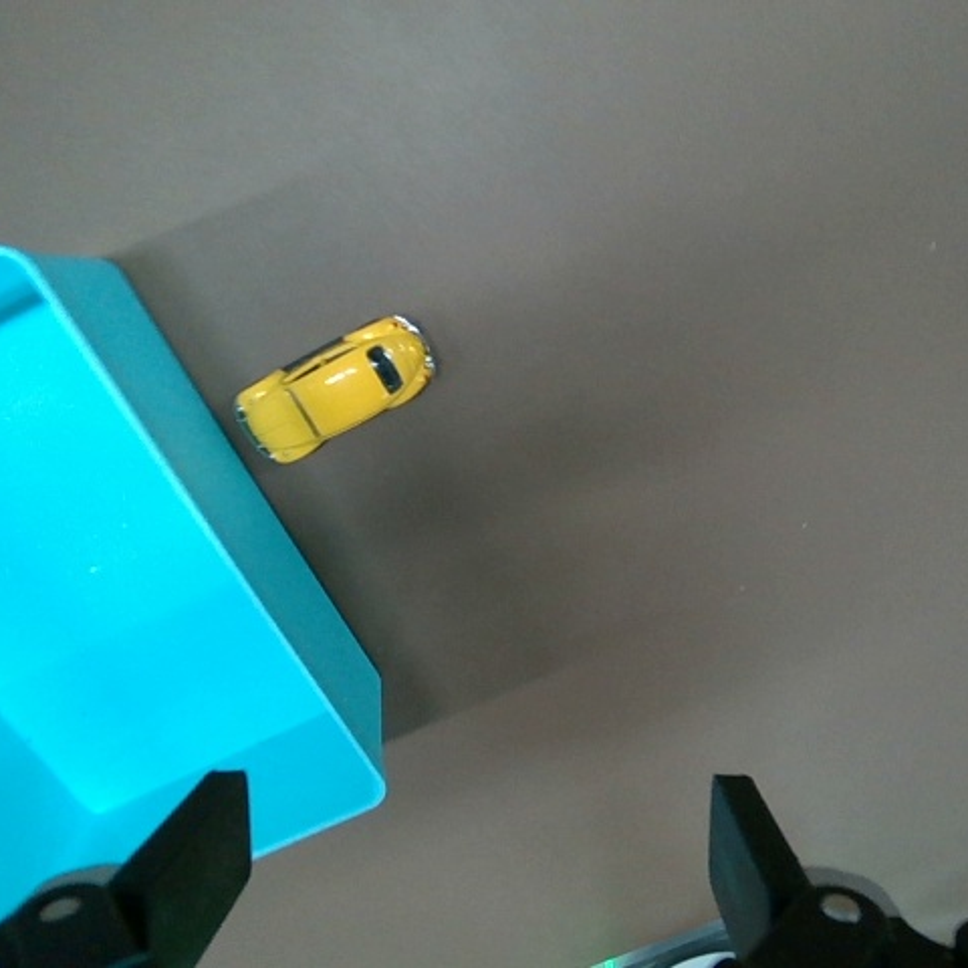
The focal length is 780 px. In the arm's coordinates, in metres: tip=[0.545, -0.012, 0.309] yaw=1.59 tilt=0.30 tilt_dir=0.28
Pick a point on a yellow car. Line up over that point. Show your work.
Yellow car: pixel (372, 372)
Where the gripper would land: (470, 405)
Gap right in the picture ≈ -0.050 m
Gap up in the picture ≈ 0.029 m
Picture right, in the arm's axes = (cos(yaw), sin(yaw)) = (cos(1.59), sin(1.59)) = (-0.019, 1.000)
Picture up, in the arm's axes = (-sin(yaw), cos(yaw)) = (-1.000, -0.019)
Move = gap right * picture right + gap up * picture up = -0.050 * (-0.019, 1.000) + 0.029 * (-1.000, -0.019) = (-0.028, -0.051) m
Target = tip + move = (0.545, -0.012) + (-0.028, -0.051) = (0.517, -0.063) m
Distance to move = sqrt((-0.028)^2 + (-0.051)^2) = 0.058 m
Lined up before the move (within 0.02 m)? 0.058 >= 0.02, so no
